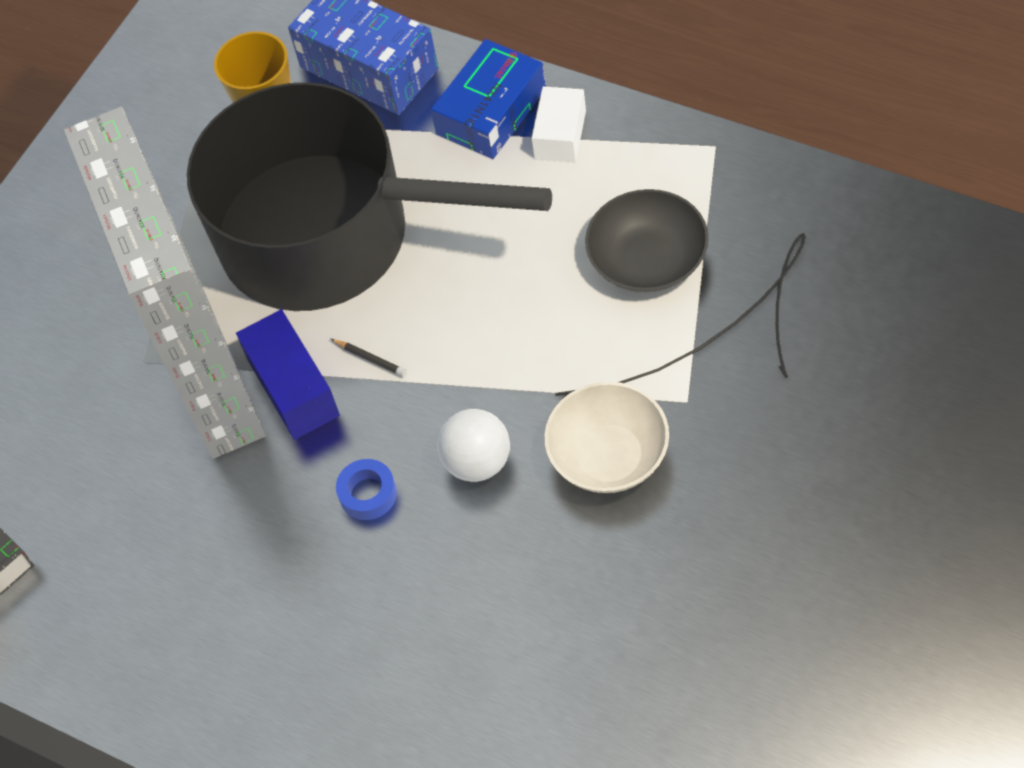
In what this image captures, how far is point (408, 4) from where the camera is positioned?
288.6 centimetres

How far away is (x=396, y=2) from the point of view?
9.485 ft

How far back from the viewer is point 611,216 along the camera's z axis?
182.2 centimetres

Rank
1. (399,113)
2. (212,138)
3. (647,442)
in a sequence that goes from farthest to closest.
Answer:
1. (399,113)
2. (212,138)
3. (647,442)

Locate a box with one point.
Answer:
[488,98]

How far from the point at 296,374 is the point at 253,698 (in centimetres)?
30.7

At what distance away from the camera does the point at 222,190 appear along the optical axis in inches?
73.75

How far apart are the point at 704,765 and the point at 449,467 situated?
0.353 meters

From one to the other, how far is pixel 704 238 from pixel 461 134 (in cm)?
28.6

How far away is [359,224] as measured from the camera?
5.725 feet

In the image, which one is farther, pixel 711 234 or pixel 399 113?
pixel 399 113

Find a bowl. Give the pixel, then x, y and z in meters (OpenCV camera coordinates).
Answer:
(606,437), at (0.088, 0.050, 1.714)

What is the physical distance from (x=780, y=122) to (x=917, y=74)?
219 millimetres

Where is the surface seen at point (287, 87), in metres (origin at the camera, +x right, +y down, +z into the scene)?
(-0.223, -0.295, 1.829)

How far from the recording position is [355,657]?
5.353 feet

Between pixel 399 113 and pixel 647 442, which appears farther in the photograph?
pixel 399 113

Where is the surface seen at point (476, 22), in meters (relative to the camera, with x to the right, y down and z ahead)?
(-0.055, -0.561, 2.853)

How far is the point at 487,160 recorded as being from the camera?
189.8 centimetres

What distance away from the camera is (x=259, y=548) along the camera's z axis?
5.567 ft
